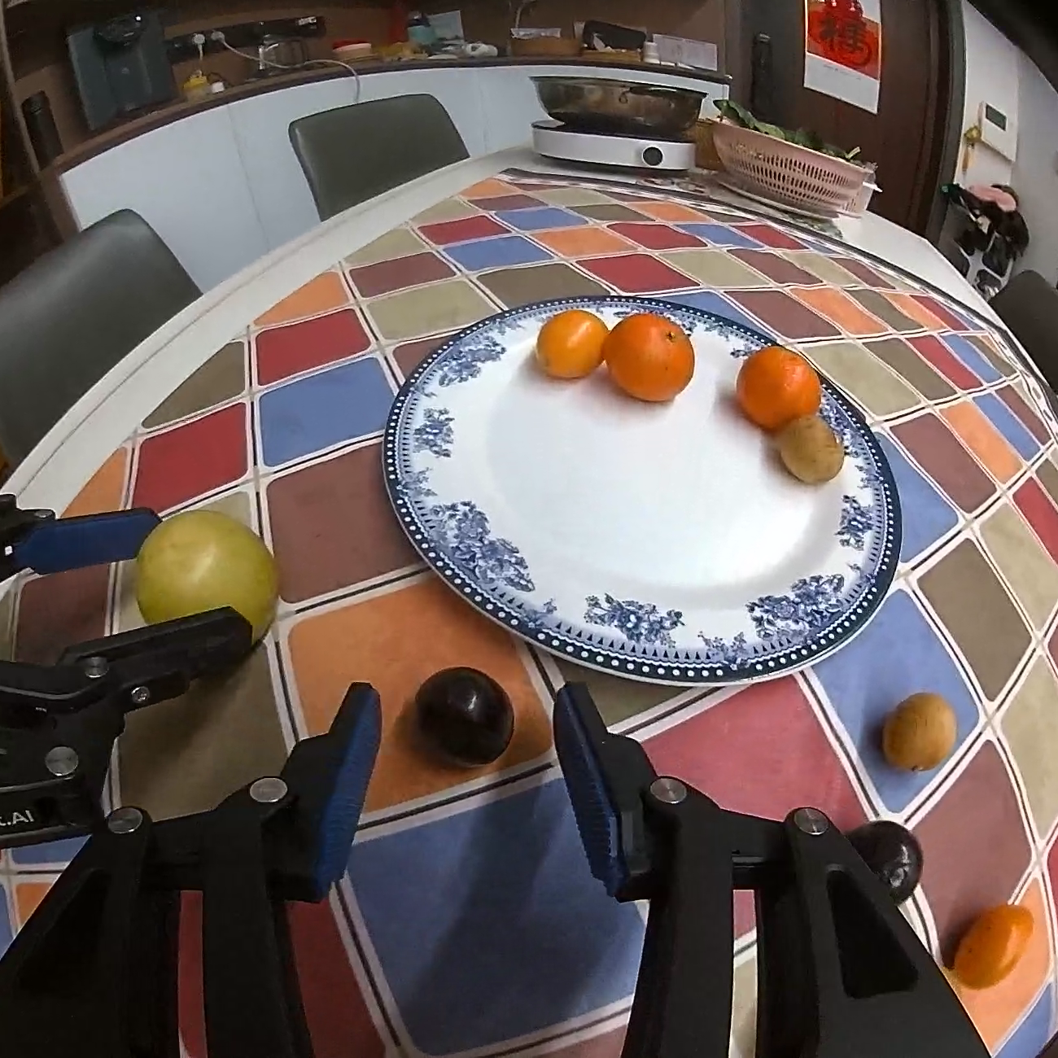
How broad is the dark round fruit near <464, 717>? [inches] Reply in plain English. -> Width-wise, the dark round fruit near <464, 717> comes in at 1.0 inches.
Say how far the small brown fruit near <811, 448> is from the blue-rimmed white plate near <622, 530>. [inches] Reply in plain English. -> Taking depth into account, the small brown fruit near <811, 448> and the blue-rimmed white plate are 3.5 inches apart.
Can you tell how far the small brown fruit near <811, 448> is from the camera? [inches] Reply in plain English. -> From the viewpoint of this photo, the small brown fruit near <811, 448> is 6.3 inches away.
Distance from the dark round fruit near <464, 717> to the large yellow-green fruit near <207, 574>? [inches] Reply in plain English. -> The large yellow-green fruit near <207, 574> and the dark round fruit near <464, 717> are 3.3 inches apart.
